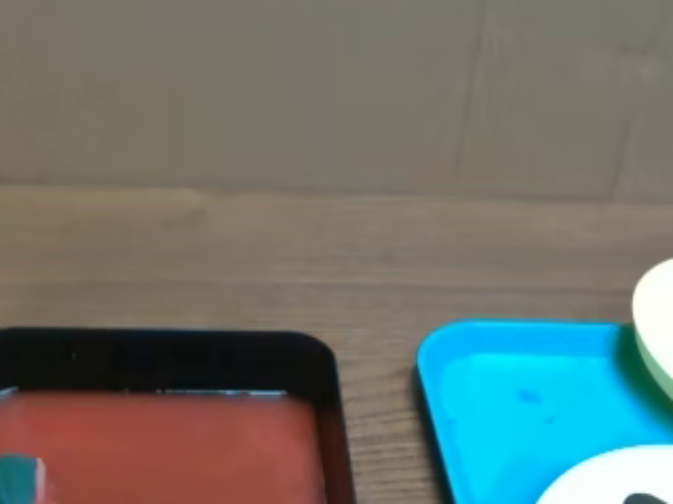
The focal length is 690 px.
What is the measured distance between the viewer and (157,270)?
478 millimetres

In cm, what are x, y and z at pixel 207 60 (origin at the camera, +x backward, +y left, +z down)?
(-56.8, 10.7, -15.9)

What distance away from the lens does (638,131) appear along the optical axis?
62.5 cm

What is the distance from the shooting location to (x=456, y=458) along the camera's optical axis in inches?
12.74

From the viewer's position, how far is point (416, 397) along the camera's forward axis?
37.7 centimetres

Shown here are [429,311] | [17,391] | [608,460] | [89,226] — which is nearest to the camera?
[608,460]

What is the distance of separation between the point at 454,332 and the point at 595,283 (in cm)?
15.3

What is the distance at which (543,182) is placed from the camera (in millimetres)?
639

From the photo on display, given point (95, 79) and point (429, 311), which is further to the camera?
point (95, 79)

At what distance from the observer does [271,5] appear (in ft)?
1.816

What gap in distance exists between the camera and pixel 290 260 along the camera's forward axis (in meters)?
0.504

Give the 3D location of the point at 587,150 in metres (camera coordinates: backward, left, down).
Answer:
(-0.629, -0.220, -0.089)

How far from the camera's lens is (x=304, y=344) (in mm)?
346

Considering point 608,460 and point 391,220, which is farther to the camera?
point 391,220

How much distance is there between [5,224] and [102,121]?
0.124 meters

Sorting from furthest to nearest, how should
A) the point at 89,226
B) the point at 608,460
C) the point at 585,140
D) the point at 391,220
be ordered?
the point at 585,140, the point at 391,220, the point at 89,226, the point at 608,460

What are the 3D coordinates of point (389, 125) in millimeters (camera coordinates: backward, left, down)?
(-605, -44, -109)

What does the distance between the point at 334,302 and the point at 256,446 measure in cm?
14.6

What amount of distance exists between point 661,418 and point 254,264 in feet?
0.899

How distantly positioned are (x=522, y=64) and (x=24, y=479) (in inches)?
19.54

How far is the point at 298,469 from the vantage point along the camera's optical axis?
12.54 inches

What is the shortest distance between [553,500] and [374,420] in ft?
0.330

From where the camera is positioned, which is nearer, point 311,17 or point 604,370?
point 604,370
